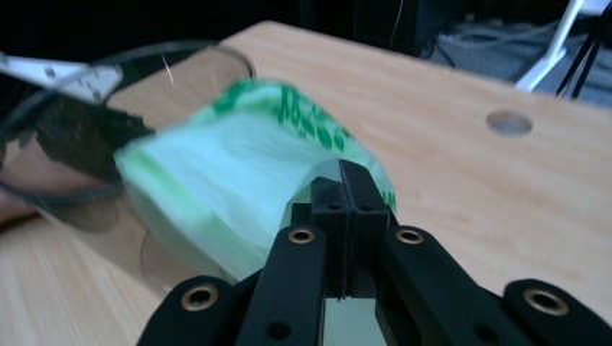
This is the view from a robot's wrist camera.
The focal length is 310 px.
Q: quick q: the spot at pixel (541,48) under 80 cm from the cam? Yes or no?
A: No
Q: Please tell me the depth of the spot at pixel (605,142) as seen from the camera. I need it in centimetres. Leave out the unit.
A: 33.8
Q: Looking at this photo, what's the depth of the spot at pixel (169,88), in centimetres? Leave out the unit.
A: 27.2
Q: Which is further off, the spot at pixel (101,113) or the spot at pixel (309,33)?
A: spot at pixel (309,33)
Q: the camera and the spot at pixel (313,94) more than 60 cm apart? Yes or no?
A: No
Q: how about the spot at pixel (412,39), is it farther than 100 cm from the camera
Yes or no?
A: Yes
